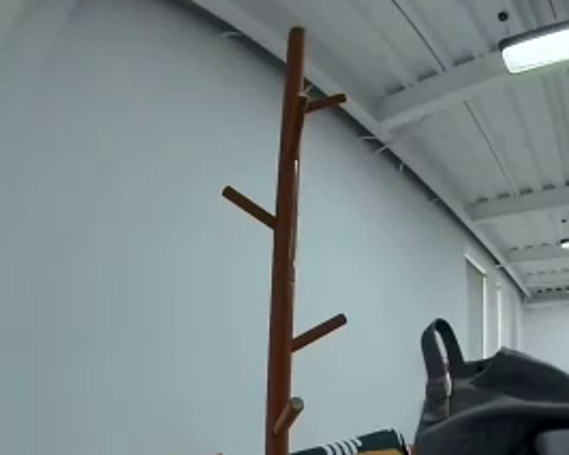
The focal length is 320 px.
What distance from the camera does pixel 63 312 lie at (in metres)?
0.865

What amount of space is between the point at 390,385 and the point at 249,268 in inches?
47.67

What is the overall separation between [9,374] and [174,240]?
27.49 inches

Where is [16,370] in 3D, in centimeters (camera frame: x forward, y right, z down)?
(72.1, -78.6, 35.0)

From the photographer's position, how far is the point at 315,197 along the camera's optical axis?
5.719ft

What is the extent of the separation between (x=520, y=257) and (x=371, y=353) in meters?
3.264

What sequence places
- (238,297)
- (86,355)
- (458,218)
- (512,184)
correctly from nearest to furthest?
(86,355)
(238,297)
(512,184)
(458,218)

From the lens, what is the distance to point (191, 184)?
1.294 meters

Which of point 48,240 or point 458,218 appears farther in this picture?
point 458,218

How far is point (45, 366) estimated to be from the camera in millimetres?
780

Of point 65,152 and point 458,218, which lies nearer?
point 65,152

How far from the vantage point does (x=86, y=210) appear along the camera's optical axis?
100.8 centimetres

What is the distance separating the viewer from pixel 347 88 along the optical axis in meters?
1.900

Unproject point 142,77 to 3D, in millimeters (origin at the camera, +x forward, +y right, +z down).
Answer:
(1271, -555, -617)

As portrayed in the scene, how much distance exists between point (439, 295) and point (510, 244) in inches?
79.24

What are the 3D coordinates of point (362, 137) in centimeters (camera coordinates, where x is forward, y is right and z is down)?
(222.2, 51.4, -62.0)

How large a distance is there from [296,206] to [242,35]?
1.594 metres

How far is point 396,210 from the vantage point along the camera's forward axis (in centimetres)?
228.9

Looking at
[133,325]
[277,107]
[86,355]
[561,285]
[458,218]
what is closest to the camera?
[86,355]

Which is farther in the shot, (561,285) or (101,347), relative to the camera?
(561,285)

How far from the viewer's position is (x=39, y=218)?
0.902 meters

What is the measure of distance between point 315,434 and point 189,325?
824 mm

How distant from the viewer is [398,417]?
5.740 feet
